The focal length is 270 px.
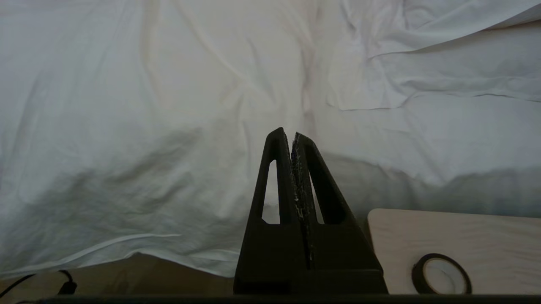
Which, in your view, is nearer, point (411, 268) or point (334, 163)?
point (411, 268)

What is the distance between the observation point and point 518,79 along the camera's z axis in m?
0.414

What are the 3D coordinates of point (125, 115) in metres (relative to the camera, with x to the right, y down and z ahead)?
(-0.166, -0.044, 0.308)

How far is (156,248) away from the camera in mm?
385

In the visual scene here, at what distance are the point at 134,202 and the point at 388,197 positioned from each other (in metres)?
0.352

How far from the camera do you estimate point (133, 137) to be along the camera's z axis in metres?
0.303

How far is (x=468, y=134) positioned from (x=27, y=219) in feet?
1.932

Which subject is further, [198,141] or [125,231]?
[125,231]

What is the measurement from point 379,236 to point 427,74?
0.830 feet

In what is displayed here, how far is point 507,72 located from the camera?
16.14 inches

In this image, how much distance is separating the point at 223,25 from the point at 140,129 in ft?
0.650

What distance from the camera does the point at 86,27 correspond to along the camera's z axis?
0.392 meters

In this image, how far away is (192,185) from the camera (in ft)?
1.025

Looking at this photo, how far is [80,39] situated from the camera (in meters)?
0.378

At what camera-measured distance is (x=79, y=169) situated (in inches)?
11.94

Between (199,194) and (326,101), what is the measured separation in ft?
0.762

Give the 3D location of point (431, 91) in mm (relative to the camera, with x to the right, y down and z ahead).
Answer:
(251, -99, 427)

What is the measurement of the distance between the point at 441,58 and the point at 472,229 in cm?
24.9

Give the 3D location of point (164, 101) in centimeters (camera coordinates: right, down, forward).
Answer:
(-12.2, -6.0, 31.1)

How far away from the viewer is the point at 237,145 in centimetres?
30.9

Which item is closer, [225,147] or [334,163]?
[225,147]
